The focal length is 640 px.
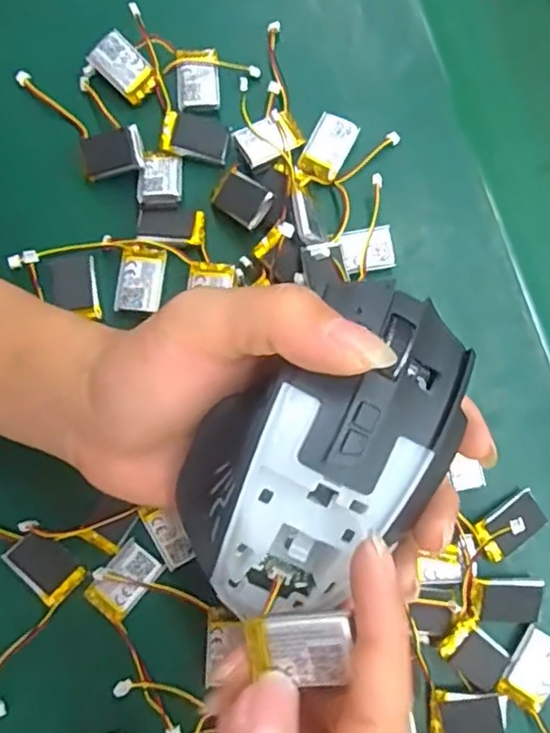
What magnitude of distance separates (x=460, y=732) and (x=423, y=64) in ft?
1.04

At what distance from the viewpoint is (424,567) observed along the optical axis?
277 millimetres

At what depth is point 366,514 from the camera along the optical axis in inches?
7.57

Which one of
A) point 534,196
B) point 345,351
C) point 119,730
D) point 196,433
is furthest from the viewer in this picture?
point 534,196

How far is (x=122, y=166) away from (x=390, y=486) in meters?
0.21

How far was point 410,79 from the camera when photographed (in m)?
0.33

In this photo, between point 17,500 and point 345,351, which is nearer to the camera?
point 345,351

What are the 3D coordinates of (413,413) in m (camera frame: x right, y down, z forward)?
(0.043, 0.014, 0.195)

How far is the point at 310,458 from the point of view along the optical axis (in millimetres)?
188

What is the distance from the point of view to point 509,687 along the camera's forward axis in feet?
0.88

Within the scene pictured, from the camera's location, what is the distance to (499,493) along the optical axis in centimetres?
28.6

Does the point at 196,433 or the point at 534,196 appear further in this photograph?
the point at 534,196

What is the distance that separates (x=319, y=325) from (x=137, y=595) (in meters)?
0.17

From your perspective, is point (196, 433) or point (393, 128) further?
point (393, 128)

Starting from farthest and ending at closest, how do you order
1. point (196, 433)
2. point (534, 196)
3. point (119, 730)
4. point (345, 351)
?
point (534, 196) > point (119, 730) > point (196, 433) > point (345, 351)

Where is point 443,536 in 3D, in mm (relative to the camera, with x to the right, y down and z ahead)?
(54, 54, 200)

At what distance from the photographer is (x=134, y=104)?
1.093ft

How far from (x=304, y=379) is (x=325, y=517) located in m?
0.04

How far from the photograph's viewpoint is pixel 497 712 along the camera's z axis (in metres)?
0.26

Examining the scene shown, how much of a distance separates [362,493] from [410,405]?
0.03 meters

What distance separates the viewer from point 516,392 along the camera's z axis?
0.29m

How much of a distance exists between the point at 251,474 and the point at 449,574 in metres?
0.14

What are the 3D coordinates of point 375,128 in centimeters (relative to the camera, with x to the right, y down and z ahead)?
(5.2, -12.0, 32.0)
